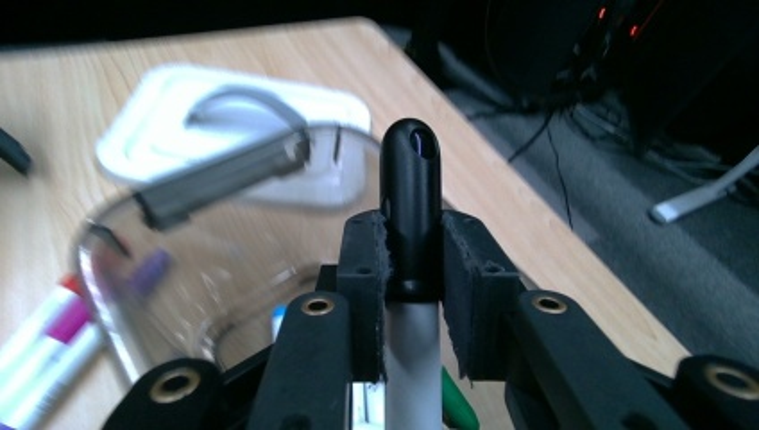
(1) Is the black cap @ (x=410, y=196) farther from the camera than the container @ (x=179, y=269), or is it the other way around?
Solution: container
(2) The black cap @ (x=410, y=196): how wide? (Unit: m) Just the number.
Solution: 0.018
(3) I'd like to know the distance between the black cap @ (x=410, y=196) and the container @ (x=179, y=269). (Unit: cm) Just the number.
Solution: 18.0
